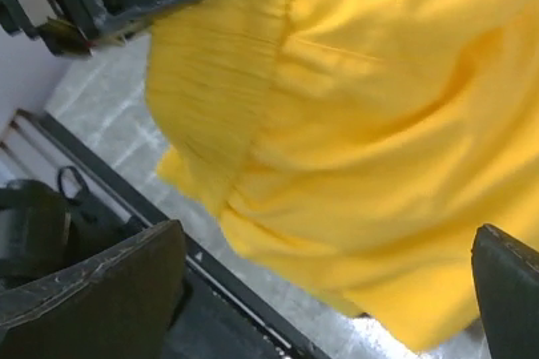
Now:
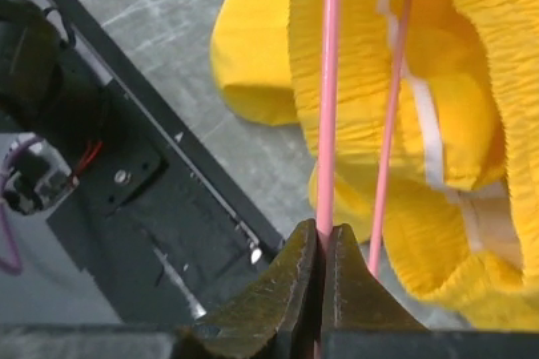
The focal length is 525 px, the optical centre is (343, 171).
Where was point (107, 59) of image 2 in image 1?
[124, 196]
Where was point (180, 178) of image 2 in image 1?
[205, 299]
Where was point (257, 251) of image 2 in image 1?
[288, 357]
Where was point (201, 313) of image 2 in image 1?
out of view
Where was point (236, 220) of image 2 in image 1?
[265, 328]
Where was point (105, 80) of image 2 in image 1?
[125, 219]
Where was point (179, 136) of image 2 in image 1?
[198, 256]
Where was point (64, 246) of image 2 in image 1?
out of view
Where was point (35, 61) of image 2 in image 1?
[45, 233]
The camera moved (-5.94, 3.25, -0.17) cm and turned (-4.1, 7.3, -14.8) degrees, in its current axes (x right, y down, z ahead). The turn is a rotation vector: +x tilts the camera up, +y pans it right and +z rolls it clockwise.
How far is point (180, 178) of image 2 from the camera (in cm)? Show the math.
In image 1: (205, 299)
Lens distortion: small
Without the rotation = (205, 299) rotated by (4.1, -7.3, 14.8) degrees = (109, 216)
Parallax in x = 109 − 180 = -71 px
Pixels from centre = 109 − 343 = -234 px
Depth = (focal length × move right − pixels from centre × move ahead) / parallax = (525 × (-5.94) − (-234) × (-0.17)) / (-71) = (-3118.5 − 39.78) / (-71) = -3158.28 / (-71) = 44.5 cm
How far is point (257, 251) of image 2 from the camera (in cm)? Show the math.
In image 1: (288, 357)
Lens distortion: small
Without the rotation = (288, 357) rotated by (4.1, -7.3, 14.8) degrees = (180, 292)
Parallax in x = 180 − 257 = -77 px
Pixels from centre = 180 − 343 = -163 px
Depth = (focal length × move right − pixels from centre × move ahead) / parallax = (525 × (-5.94) − (-163) × (-0.17)) / (-77) = (-3118.5 − 27.71) / (-77) = -3146.21 / (-77) = 40.9 cm
